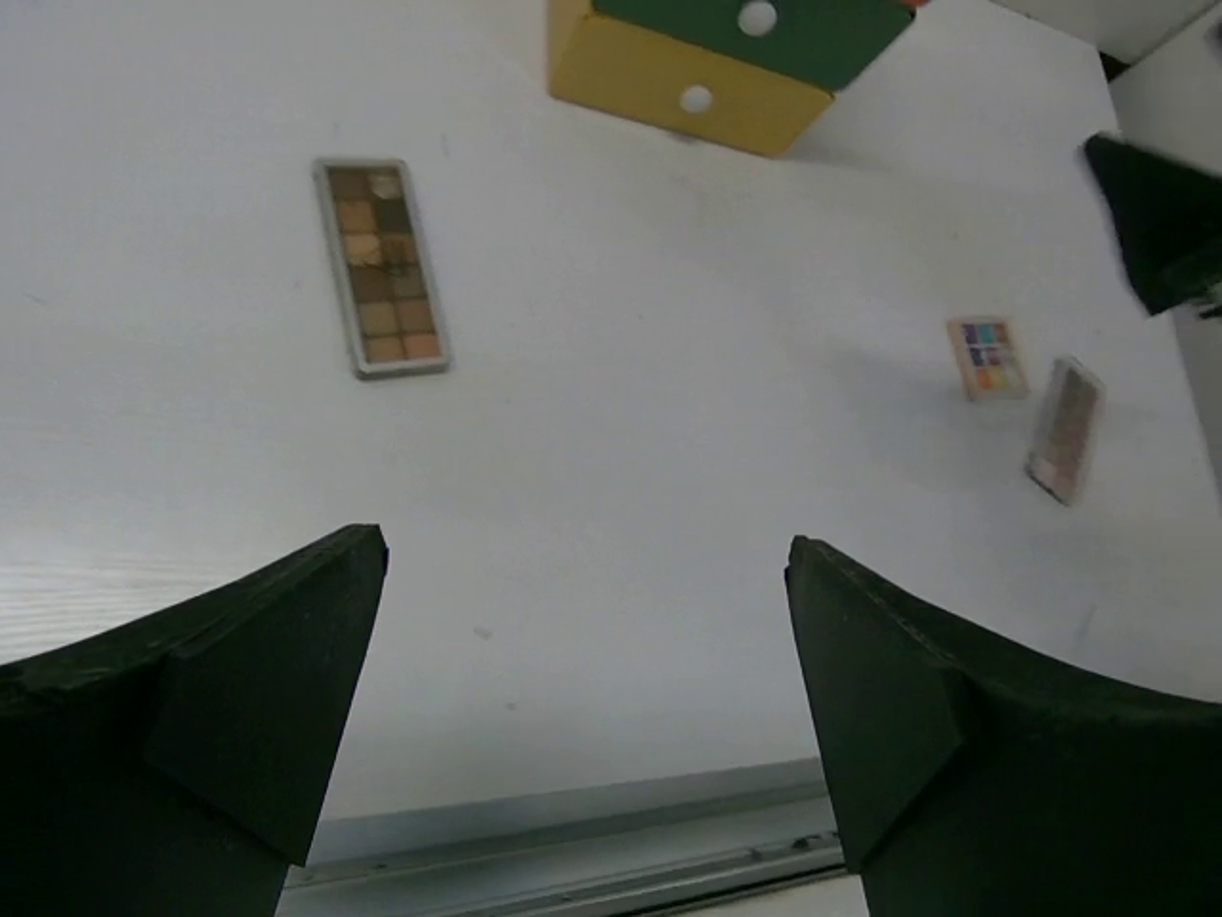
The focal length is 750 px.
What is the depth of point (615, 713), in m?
0.414
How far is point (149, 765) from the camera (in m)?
0.077
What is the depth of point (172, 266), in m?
0.379
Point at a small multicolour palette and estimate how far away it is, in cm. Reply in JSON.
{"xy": [988, 356], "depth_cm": 61.5}
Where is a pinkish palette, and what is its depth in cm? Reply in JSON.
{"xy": [1064, 430], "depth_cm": 62.9}
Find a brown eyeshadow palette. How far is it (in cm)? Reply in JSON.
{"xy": [379, 268], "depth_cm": 41.7}
